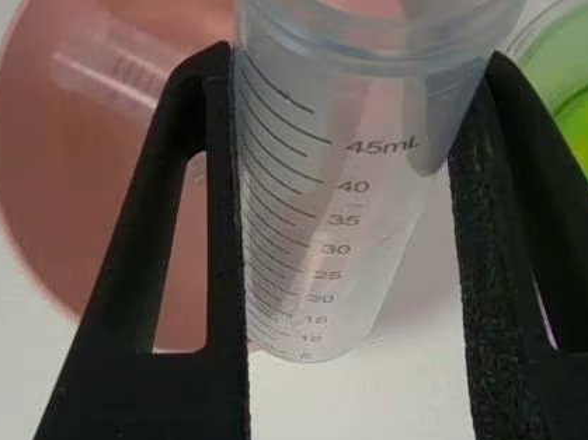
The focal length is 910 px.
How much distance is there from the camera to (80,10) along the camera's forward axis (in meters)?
0.311

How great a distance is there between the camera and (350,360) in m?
0.345

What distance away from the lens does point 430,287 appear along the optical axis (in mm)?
337

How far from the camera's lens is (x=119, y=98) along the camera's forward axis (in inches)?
13.35

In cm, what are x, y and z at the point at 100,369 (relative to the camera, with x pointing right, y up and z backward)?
(-1.7, -1.3, -8.0)

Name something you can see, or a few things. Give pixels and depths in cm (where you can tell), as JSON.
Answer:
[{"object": "clear graduated test tube", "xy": [357, 30]}, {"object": "pink bowl", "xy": [62, 167], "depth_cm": 32.1}]

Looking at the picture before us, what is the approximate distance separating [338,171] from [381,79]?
2.0cm

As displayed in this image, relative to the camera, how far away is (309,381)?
34.9 cm

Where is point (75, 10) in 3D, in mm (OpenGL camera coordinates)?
(-77, 74, -309)

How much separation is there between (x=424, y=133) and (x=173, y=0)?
235 mm

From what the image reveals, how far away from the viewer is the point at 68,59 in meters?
0.317

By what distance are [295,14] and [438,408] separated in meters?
0.259

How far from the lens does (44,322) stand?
0.383 metres

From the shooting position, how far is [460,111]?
4.41 inches
